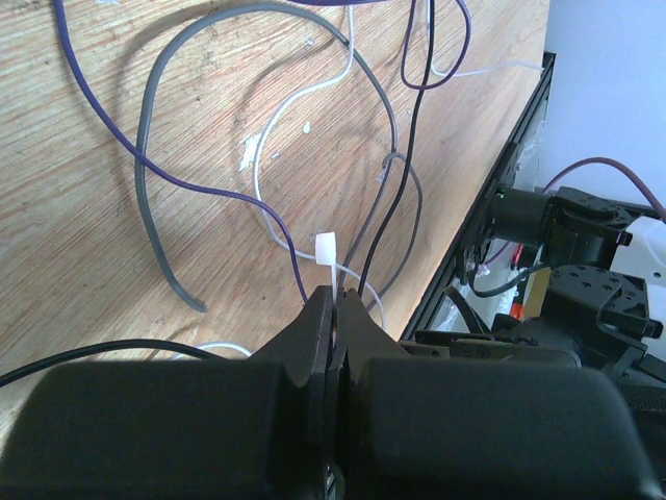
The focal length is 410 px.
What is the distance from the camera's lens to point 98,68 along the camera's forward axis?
0.345 ft

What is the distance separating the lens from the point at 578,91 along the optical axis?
64.7cm

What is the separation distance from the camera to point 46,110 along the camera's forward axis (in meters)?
0.10

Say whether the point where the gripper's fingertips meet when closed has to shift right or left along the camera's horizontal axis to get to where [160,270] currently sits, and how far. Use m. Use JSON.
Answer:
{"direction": "left", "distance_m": 0.052}

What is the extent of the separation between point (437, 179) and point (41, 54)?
11.40 inches

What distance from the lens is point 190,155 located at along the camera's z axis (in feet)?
0.45

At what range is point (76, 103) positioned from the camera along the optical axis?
0.338 feet

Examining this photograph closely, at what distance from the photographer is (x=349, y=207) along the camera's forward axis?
0.755 feet

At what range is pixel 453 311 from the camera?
0.48m

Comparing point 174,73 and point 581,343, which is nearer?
point 174,73

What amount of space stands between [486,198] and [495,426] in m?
0.48

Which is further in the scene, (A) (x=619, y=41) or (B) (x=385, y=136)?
(A) (x=619, y=41)

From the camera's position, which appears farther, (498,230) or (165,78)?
(498,230)

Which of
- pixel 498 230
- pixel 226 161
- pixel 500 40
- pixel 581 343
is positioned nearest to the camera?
pixel 226 161

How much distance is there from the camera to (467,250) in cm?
44.4

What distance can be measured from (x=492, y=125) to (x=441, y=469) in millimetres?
468

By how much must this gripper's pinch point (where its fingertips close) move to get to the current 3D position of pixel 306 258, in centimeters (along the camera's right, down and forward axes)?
(-0.7, -1.4, 5.8)

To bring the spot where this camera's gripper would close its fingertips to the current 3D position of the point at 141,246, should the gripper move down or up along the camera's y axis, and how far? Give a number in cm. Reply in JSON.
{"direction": "up", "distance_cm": 1.9}

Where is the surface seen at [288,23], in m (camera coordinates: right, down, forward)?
(-0.017, -0.088, 0.156)

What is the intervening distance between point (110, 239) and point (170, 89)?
4.9cm

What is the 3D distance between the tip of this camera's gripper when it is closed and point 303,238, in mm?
57

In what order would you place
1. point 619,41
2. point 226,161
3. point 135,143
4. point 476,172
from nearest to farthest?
point 135,143, point 226,161, point 476,172, point 619,41

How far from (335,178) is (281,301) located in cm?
6.8

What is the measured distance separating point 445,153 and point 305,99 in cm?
19.5

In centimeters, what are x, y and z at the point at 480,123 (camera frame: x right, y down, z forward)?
(14.4, -12.5, 39.7)

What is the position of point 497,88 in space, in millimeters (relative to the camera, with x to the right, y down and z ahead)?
(169, -167, 415)

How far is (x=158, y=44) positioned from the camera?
11.7 centimetres
